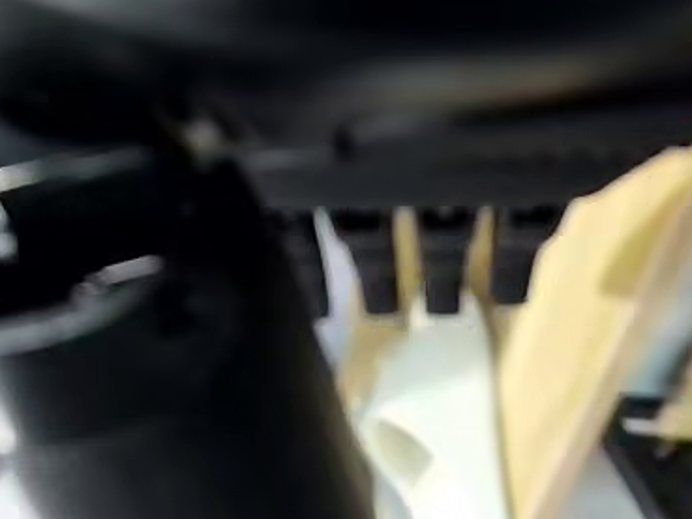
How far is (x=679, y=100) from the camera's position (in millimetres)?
57

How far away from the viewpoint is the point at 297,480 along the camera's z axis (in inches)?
2.68

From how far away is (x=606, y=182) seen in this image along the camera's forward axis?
75mm

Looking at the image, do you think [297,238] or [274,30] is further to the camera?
[297,238]

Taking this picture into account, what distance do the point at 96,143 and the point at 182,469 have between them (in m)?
0.03

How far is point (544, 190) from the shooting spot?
76 mm

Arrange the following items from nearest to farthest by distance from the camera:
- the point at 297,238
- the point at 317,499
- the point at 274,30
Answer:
the point at 274,30, the point at 317,499, the point at 297,238

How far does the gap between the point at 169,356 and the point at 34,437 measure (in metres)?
0.01

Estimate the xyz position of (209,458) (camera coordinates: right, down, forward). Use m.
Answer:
(-0.014, 0.022, 0.062)

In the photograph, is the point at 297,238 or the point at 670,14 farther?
the point at 297,238

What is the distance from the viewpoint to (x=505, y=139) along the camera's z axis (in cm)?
6.0

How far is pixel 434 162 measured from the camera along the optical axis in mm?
66

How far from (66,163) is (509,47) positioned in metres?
0.04

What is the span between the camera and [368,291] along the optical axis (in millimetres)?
145

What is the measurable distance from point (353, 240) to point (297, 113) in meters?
0.07

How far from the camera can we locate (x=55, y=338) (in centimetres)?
5.7

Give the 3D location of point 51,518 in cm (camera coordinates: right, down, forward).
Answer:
(-3.1, 2.8, 6.4)

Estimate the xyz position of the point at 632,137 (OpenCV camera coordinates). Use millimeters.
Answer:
(33, -14, 62)

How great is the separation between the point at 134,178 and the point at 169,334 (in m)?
0.01

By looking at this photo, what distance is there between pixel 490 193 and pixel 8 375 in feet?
0.19

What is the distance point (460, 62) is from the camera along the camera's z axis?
0.05 m

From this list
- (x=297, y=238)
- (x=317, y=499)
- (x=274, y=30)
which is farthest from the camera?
(x=297, y=238)
